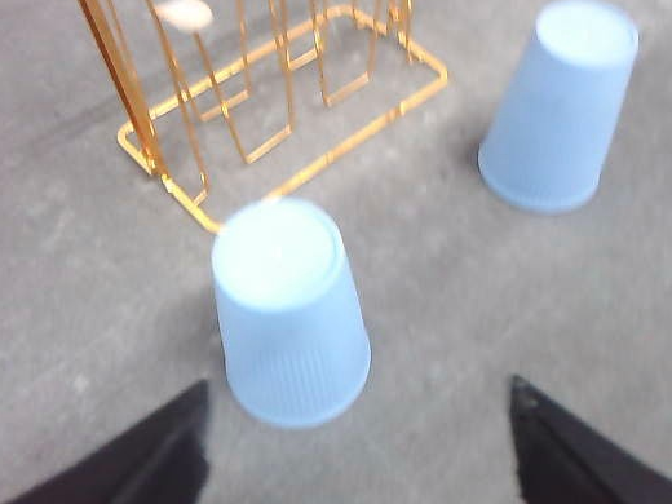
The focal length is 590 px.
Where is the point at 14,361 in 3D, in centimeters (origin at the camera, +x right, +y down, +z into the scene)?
(-18.7, 6.4, 35.2)

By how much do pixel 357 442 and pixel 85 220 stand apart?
0.780 feet

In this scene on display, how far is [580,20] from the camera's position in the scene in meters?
0.332

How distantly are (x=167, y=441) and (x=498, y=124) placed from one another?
0.341m

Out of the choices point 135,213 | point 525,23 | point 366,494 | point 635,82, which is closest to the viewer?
point 366,494

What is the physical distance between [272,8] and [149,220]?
0.704 feet

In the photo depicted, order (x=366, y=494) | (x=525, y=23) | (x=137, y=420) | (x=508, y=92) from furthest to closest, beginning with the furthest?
(x=525, y=23), (x=508, y=92), (x=137, y=420), (x=366, y=494)

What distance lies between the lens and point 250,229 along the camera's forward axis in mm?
257

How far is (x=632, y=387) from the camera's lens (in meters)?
0.325

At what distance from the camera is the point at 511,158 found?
0.382 meters

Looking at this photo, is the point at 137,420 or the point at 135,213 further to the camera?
the point at 135,213

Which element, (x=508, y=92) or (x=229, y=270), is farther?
(x=508, y=92)

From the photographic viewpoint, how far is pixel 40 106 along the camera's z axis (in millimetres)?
472

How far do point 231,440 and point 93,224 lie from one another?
18.2cm

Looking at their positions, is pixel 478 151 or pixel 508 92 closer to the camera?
pixel 508 92

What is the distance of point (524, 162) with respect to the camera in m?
0.376

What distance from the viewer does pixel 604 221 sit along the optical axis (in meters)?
0.390

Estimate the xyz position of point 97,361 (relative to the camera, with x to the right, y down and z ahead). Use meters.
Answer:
(-0.139, 0.064, 0.349)

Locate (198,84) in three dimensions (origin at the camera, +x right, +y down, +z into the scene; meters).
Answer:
(-0.110, -0.134, 0.476)

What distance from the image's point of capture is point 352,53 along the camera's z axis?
0.493 meters

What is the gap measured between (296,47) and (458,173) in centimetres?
18.6

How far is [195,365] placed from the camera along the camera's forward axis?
0.345 meters

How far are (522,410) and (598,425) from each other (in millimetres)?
238
